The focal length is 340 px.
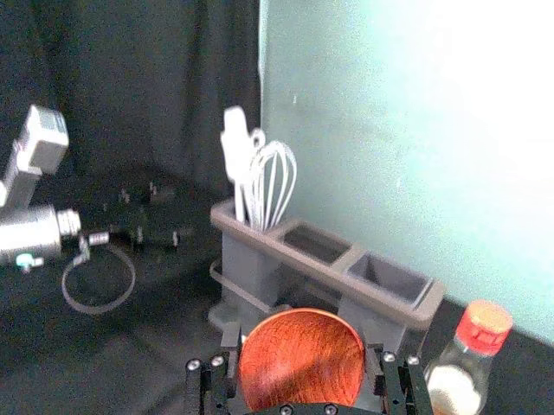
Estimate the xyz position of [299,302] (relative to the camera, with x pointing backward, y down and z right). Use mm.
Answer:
(-489, 135, 34)

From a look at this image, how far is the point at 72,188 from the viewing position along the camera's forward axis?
0.74m

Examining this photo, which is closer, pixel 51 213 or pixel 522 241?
pixel 51 213

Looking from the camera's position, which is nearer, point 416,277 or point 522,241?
point 416,277

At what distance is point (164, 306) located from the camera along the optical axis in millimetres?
454

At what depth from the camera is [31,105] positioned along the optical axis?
66.8 cm

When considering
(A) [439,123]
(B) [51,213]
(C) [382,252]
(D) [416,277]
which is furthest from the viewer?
(C) [382,252]

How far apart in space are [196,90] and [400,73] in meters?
0.50

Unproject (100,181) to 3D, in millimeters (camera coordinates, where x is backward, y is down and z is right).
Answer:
(-788, -63, -408)

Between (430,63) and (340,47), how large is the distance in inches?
8.20

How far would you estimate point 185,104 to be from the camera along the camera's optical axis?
0.88 m

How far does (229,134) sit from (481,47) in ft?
1.86

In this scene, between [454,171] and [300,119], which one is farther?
[300,119]

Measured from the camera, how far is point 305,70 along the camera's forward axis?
861 mm

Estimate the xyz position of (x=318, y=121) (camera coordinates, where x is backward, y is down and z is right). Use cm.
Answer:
(-88.8, -22.7, 11.0)

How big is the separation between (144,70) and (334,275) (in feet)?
2.37

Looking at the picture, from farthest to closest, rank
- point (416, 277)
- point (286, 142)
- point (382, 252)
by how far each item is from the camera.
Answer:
point (286, 142), point (382, 252), point (416, 277)

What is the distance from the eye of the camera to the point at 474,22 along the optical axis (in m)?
0.62

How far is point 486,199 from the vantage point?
709 millimetres

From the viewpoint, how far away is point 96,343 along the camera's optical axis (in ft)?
1.30

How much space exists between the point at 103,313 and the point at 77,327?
0.105 feet

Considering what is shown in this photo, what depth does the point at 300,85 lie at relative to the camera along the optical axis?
2.901ft

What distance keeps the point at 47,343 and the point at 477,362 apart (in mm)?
440
